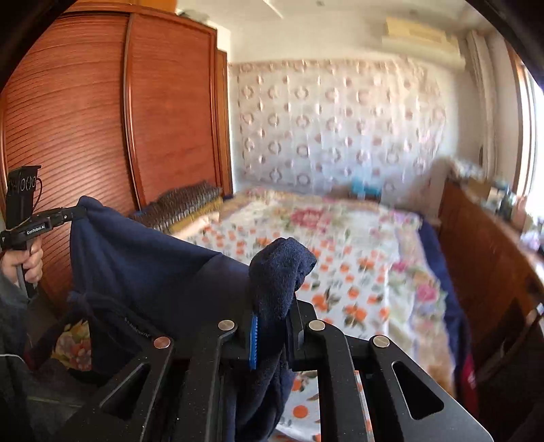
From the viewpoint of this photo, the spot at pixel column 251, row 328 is 8 cm away.
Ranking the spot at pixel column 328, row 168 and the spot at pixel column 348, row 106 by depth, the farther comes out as the spot at pixel column 328, row 168.
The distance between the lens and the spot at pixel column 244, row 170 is 251 cm.
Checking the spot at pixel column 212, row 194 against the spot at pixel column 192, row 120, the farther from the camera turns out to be the spot at pixel column 192, row 120.
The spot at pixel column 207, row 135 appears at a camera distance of 134 cm.
